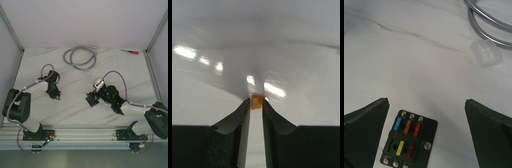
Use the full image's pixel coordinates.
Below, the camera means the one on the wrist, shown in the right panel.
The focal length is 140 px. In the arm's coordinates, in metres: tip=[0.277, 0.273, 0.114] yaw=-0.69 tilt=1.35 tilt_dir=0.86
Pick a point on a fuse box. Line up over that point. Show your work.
Fuse box: at (409, 141)
Spot straight below the gripper: (420, 120)
Offset right in the picture ≈ -0.016 m
Offset up in the picture ≈ -0.035 m
Picture right, in the arm's axes = (cos(yaw), sin(yaw)) = (cos(-0.69), sin(-0.69)) = (0.771, -0.637)
Picture up, in the arm's axes = (-sin(yaw), cos(yaw)) = (0.637, 0.771)
Move = offset right × picture right + offset up × picture up = -0.016 × (0.771, -0.637) + (-0.035) × (0.637, 0.771) = (-0.035, -0.017) m
Goal = tip + move = (0.277, 0.273) + (-0.035, -0.017) = (0.242, 0.256) m
Distance to move = √((-0.035)² + (-0.017)²) = 0.039 m
Lined up before moving (within 0.02 m)? 0.039 ≥ 0.02, so no
